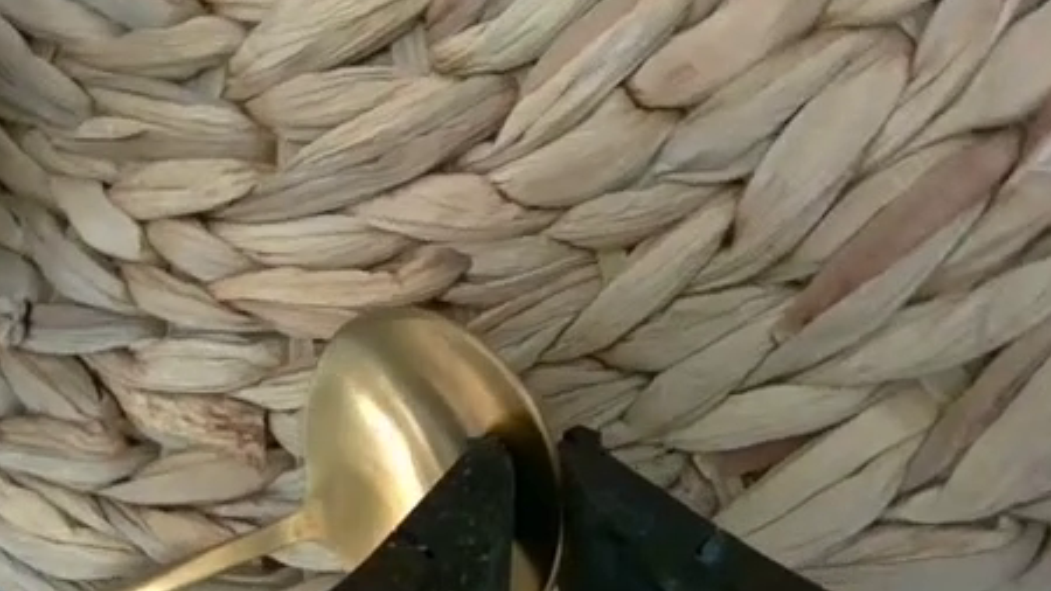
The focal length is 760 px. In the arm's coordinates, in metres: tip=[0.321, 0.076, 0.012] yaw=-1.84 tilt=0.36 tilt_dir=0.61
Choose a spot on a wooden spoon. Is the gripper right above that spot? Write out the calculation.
Wooden spoon: pixel (400, 445)
Going straight down, the gripper lands at: (533, 447)
Error right in the image ≈ -0.018 m
Error up in the image ≈ 0.002 m
Image right, in the arm's axes = (cos(yaw), sin(yaw)) = (cos(-1.84), sin(-1.84)) = (-0.266, -0.964)
Image up, in the arm's axes = (-sin(yaw), cos(yaw)) = (0.964, -0.266)
Move = error right · image right + error up · image up = -0.018 · (-0.266, -0.964) + 0.002 · (0.964, -0.266) = (0.007, 0.017) m
Goal = tip + move = (0.321, 0.076) + (0.007, 0.017) = (0.328, 0.093) m
Length of the move = √(0.007² + 0.017²) = 0.018 m
Lined up (within 0.02 m)? 0.018 < 0.02, so yes
